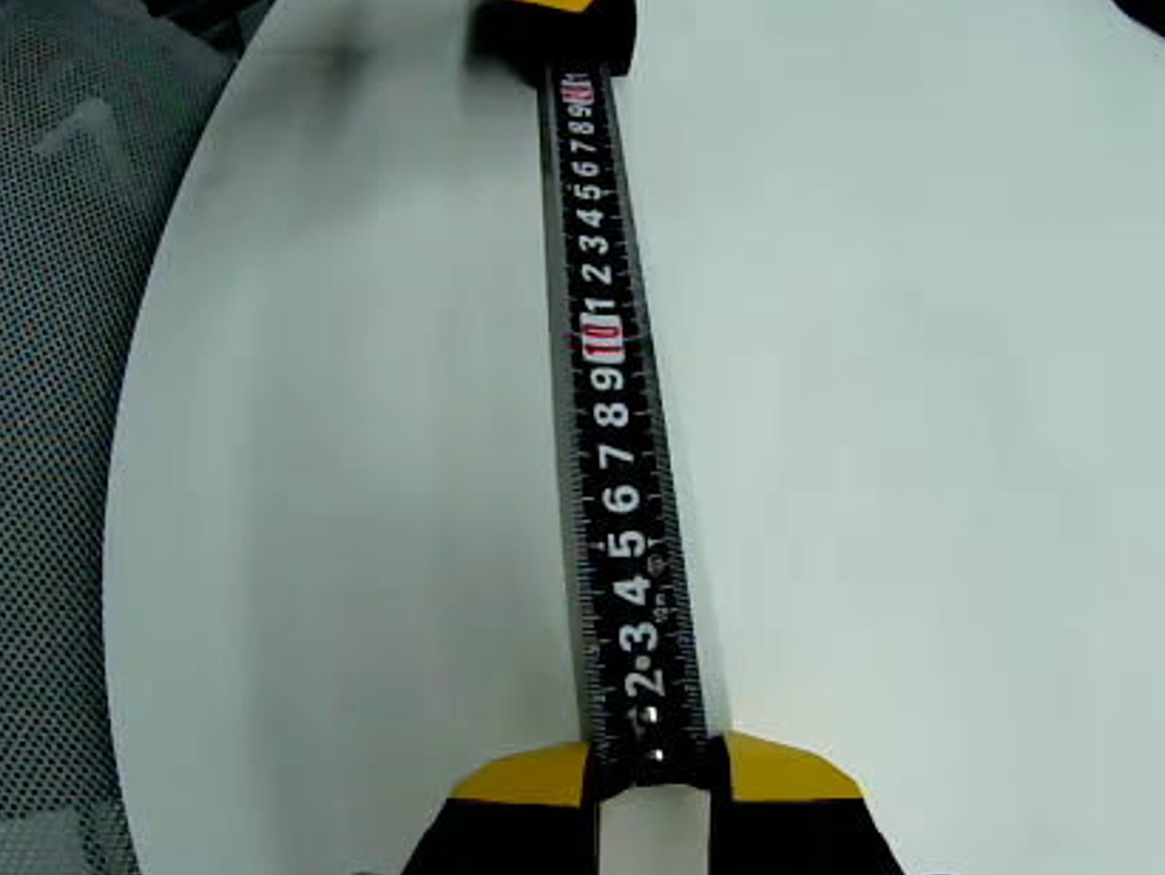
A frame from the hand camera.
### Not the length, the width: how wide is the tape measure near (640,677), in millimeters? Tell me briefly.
The real width of the tape measure near (640,677) is roughly 22mm.

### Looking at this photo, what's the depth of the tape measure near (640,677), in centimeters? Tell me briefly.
The z-distance from the camera to the tape measure near (640,677) is 11.0cm.

